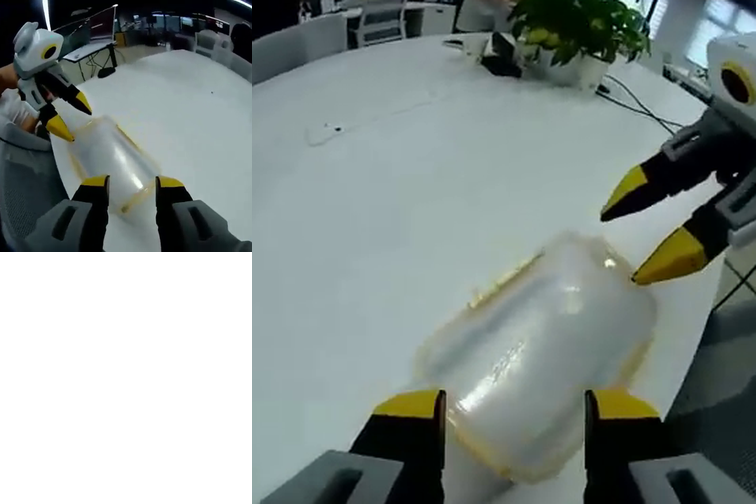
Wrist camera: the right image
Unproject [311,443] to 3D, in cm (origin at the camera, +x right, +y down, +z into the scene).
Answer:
(-15.3, 14.7, 14.9)

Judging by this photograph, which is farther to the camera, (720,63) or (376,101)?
(376,101)

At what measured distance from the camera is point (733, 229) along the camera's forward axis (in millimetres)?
123

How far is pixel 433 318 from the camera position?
23.8 centimetres

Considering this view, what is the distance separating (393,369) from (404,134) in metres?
0.342

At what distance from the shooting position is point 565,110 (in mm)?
553

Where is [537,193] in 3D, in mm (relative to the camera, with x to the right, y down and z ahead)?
(43, -75, 362)

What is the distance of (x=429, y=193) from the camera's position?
0.328 m

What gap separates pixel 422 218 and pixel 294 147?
28.3 centimetres

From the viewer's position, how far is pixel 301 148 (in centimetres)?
34.7

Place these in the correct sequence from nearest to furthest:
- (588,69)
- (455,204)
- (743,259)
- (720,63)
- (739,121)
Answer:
(720,63) → (739,121) → (455,204) → (588,69) → (743,259)

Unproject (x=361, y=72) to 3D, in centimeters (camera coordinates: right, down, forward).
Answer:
(-36.5, -45.2, 55.8)

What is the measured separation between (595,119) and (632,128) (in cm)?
11.0

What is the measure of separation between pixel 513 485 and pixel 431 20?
3617 millimetres

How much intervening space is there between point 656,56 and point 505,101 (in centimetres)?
399.3

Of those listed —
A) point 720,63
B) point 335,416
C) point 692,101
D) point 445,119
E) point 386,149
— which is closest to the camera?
point 720,63

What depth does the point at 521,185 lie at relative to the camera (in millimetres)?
365

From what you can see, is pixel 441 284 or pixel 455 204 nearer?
pixel 441 284

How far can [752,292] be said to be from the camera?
1.531 m

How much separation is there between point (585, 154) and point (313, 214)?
1.356ft

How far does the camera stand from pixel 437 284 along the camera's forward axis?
0.259 m

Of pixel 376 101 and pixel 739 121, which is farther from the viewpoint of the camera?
pixel 376 101

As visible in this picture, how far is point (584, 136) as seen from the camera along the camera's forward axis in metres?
0.492
